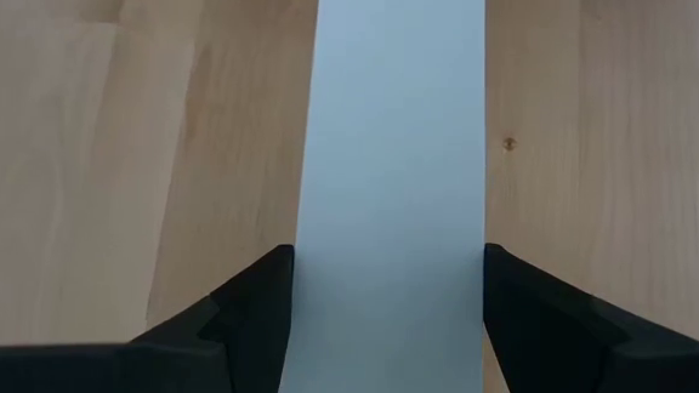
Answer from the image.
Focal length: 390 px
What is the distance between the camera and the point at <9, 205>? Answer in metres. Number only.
0.188

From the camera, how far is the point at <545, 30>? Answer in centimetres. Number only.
17.3

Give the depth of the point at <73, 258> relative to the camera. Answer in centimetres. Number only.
18.0

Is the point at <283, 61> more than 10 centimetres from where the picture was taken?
yes

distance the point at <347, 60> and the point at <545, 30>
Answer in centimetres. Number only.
10.9

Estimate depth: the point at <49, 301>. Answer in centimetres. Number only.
17.8

